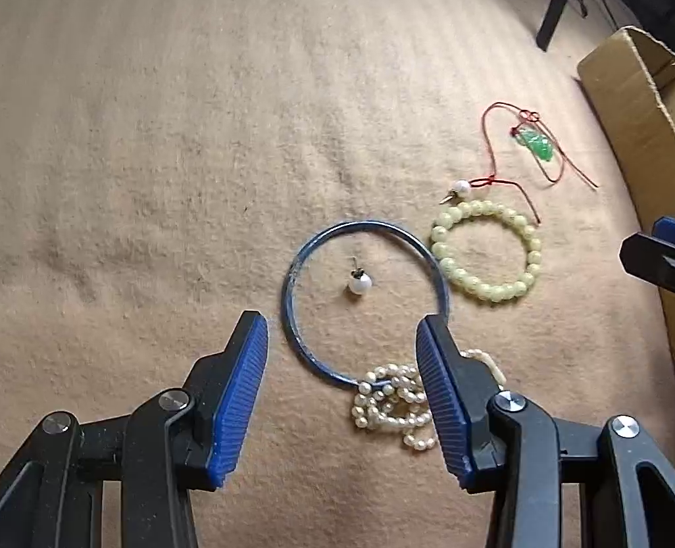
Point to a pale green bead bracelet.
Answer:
(487, 253)

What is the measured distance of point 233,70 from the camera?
0.172m

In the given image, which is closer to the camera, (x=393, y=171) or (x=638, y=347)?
(x=393, y=171)

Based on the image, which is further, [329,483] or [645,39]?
[645,39]

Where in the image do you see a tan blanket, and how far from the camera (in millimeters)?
(75, 174), 139 millimeters

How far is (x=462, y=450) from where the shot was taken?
0.071 metres

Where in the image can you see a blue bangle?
[299, 260]

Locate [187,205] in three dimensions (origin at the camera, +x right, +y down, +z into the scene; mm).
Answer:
(-60, -26, 152)

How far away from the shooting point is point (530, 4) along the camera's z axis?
284 millimetres

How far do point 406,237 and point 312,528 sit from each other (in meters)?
0.129

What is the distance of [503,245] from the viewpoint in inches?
7.64

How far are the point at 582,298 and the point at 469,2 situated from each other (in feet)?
0.762

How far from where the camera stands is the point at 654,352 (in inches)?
8.50

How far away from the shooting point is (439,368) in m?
0.094

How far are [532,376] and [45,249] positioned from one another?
0.224 m

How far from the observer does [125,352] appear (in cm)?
13.2

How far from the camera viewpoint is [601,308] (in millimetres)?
205

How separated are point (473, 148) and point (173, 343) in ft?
0.578

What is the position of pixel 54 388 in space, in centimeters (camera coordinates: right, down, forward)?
(-10.4, 4.6, 11.9)

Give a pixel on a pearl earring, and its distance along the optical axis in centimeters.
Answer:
[359,284], 16.0 centimeters

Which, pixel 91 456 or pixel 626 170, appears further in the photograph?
pixel 626 170
